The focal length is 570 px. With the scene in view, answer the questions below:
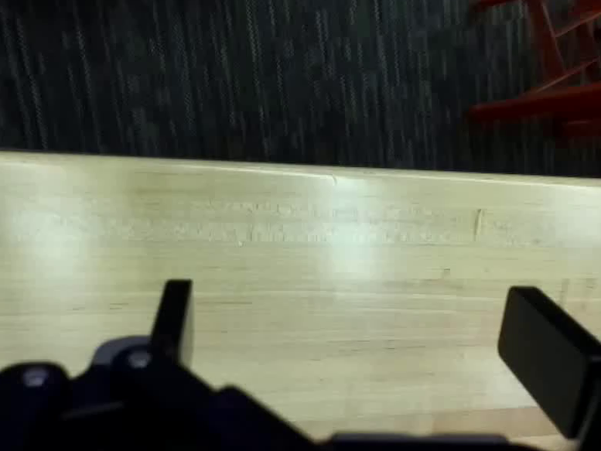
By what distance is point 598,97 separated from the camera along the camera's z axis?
4.058ft

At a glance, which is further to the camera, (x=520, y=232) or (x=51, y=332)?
(x=520, y=232)

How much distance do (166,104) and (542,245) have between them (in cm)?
95.7

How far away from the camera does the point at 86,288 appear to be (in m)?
0.35

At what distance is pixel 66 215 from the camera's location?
0.34m

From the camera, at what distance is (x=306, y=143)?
1.34 meters

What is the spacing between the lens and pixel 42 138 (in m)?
1.16

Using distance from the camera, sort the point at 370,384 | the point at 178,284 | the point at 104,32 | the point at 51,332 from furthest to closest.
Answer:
1. the point at 104,32
2. the point at 370,384
3. the point at 51,332
4. the point at 178,284

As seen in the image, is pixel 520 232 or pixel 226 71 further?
pixel 226 71

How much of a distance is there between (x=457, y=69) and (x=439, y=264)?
1.13 metres

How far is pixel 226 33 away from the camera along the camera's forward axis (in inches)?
49.33

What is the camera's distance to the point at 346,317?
0.41 meters

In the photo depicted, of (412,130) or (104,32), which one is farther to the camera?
(412,130)

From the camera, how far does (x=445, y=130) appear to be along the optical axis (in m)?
1.45

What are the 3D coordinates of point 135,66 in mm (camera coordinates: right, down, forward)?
(-354, -341, 1201)

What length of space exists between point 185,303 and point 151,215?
0.23 meters

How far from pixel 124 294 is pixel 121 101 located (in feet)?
3.08

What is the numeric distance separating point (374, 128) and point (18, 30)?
0.81m

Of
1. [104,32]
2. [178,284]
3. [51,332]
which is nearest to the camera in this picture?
[178,284]

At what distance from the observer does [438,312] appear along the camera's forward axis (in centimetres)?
43.1

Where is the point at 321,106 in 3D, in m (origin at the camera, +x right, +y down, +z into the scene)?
(0.046, -0.278, 1.345)

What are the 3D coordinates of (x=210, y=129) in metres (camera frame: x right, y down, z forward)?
(-0.203, -0.216, 1.270)

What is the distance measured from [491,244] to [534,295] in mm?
293
